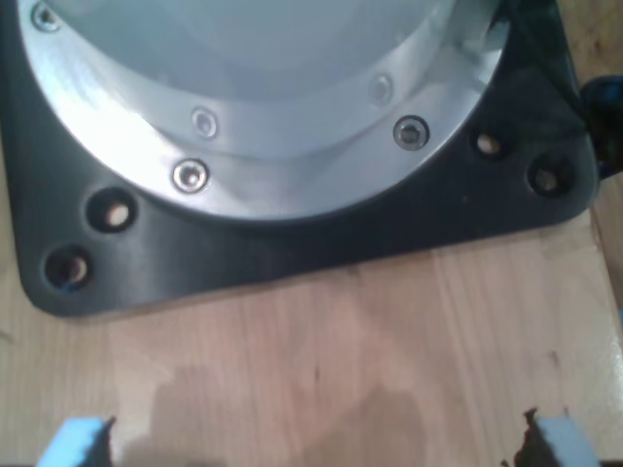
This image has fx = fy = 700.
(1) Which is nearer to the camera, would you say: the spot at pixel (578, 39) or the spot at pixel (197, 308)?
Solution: The spot at pixel (197, 308) is closest.
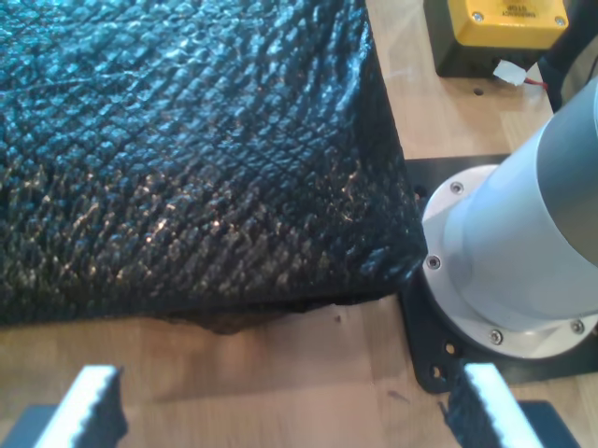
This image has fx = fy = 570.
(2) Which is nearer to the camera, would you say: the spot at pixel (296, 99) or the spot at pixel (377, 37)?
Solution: The spot at pixel (296, 99) is closest.
